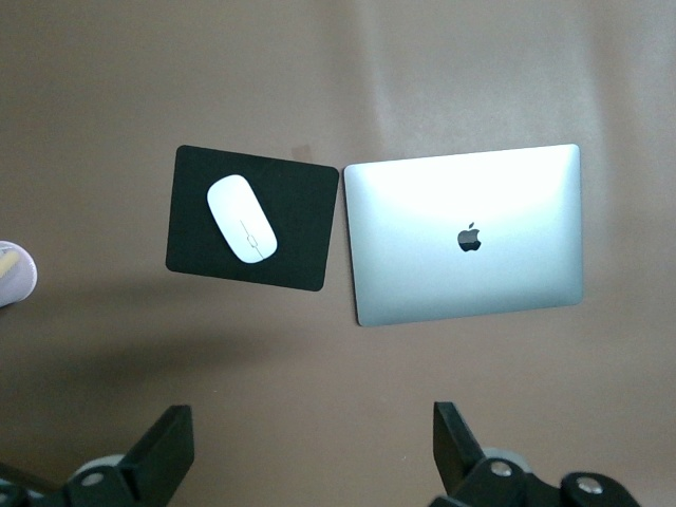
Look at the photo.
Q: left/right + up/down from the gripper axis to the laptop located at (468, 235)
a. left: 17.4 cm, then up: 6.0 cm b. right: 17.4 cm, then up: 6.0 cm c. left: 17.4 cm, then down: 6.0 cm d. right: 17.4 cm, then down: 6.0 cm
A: b.
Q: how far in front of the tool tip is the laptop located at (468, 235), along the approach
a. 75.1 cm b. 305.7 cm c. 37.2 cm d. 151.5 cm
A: c.
